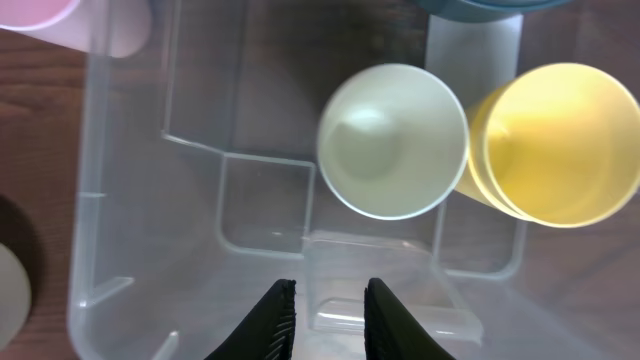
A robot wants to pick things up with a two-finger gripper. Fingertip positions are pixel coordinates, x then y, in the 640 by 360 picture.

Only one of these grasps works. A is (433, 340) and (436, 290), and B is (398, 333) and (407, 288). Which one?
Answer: A

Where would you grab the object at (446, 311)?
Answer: [[395, 324], [487, 304]]

